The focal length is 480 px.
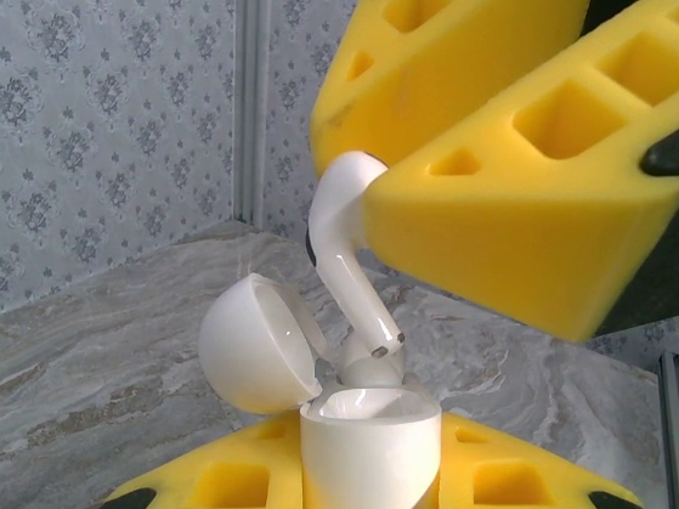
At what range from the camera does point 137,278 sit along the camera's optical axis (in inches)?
26.18

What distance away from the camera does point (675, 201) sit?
0.050 m

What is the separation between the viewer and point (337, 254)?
0.237 ft

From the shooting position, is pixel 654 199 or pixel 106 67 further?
pixel 106 67

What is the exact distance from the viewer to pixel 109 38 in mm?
596

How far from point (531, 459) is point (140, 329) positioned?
56.4 cm

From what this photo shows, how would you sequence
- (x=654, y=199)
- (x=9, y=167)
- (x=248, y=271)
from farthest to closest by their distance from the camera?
(x=248, y=271)
(x=9, y=167)
(x=654, y=199)

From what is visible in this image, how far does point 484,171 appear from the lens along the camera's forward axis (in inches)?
2.16

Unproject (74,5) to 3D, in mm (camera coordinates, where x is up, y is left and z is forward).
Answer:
(281, 299, 548)

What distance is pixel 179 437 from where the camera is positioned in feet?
1.415

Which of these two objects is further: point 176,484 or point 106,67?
point 106,67

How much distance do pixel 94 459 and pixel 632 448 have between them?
1.695ft

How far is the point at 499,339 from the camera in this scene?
63.0 cm

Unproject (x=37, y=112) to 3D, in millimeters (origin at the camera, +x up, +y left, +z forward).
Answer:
(160, 342, 548)

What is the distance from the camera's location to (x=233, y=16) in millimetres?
770

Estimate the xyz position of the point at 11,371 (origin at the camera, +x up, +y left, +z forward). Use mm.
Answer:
(-117, 328, 481)

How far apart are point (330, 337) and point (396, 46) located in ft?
1.774

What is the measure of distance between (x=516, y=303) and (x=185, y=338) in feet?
1.780

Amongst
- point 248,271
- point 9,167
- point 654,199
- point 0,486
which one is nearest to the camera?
point 654,199

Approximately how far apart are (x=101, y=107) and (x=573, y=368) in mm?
685

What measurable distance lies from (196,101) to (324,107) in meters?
0.746

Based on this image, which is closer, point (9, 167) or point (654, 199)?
point (654, 199)

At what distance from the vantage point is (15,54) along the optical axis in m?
0.510
